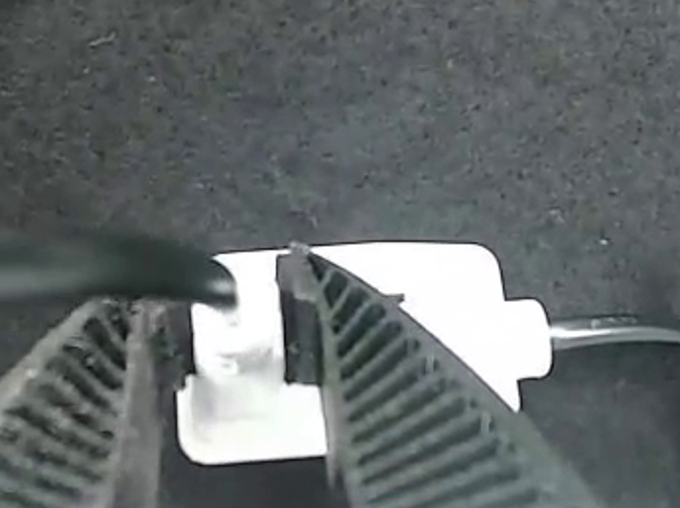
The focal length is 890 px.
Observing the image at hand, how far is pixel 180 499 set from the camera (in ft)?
0.471

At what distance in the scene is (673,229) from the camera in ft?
0.505

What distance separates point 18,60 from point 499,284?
0.284 ft

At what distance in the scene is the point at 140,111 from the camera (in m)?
0.146

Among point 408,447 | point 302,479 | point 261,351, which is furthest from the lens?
point 302,479

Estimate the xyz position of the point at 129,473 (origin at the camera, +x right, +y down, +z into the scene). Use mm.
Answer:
(-23, 23, 98)

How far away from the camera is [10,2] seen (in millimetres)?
145

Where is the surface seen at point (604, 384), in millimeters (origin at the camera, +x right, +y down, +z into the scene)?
(43, 21, 151)

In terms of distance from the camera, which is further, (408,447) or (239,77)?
(239,77)

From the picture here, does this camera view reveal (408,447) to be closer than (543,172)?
Yes

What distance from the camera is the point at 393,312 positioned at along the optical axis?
0.115 meters

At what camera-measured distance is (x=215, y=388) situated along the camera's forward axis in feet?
0.403

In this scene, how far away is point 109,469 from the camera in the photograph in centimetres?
9.5

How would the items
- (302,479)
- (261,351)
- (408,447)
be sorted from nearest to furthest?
(408,447)
(261,351)
(302,479)

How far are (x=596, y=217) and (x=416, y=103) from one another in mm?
36

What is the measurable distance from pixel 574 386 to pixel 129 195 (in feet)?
0.260

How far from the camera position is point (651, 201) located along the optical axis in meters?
0.154

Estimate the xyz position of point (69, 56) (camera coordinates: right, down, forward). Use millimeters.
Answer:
(-45, -33, 146)

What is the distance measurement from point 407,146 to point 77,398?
0.236 ft

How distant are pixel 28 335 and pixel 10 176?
26 mm

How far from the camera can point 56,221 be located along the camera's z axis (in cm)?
14.4

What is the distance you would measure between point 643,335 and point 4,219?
10.6 cm
